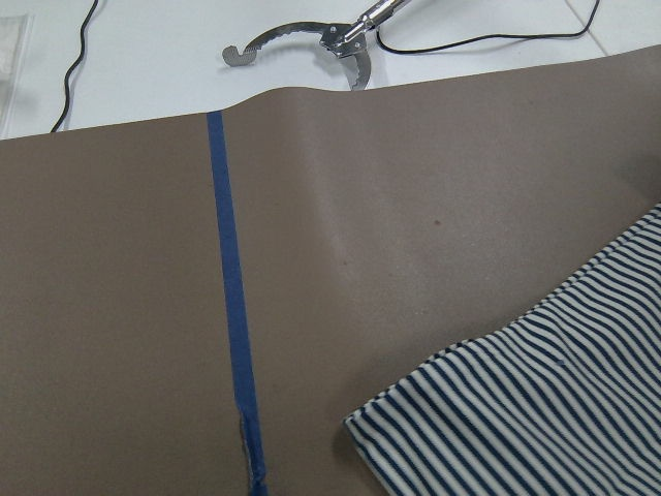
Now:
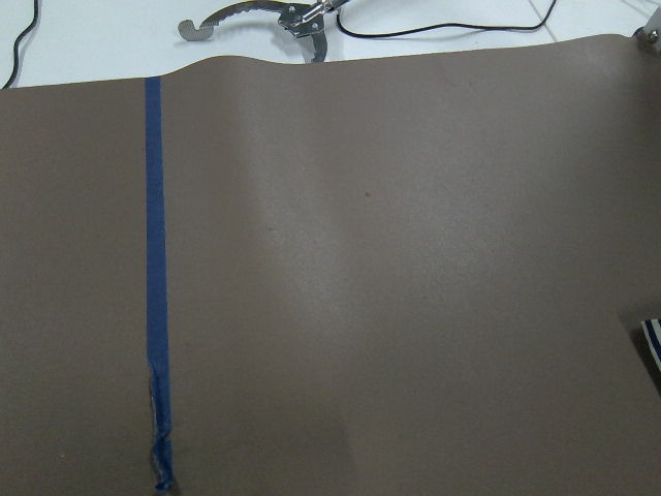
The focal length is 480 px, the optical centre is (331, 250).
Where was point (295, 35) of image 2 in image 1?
[338, 55]
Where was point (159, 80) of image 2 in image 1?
[220, 114]
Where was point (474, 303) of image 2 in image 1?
[558, 332]
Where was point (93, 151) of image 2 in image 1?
[163, 190]
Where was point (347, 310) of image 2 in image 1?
[429, 344]
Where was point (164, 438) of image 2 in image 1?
[260, 482]
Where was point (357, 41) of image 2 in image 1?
[399, 58]
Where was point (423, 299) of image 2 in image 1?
[506, 329]
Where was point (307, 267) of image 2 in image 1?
[384, 300]
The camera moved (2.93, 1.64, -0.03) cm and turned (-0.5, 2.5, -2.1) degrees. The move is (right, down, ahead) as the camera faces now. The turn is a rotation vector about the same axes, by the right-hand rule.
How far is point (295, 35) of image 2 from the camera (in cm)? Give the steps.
Same point in image 1: (338, 55)
Lens distortion: small
With the camera's turn undone = (338, 55) rotated by (0.5, -2.5, 2.1) degrees = (324, 50)
Disparity in x = 324 - 295 = 29 px
Pixels from centre = 324 - 331 = -7 px
Depth = (focal length * move right - pixels from centre * move ahead) / disparity = (480 * 2.93 - (-7) * (-0.03)) / 29 = (1406.4 - 0.21) / 29 = 1406.19 / 29 = 48.5 cm
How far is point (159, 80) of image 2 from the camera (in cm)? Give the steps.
Same point in image 1: (220, 114)
Lens distortion: small
With the camera's turn undone = (220, 114) rotated by (0.5, -2.5, 2.1) degrees = (203, 104)
Disparity in x = 203 - 159 = 44 px
Pixels from centre = 203 - 331 = -128 px
Depth = (focal length * move right - pixels from centre * move ahead) / disparity = (480 * 2.93 - (-128) * (-0.03)) / 44 = (1406.4 - 3.84) / 44 = 1402.56 / 44 = 31.9 cm
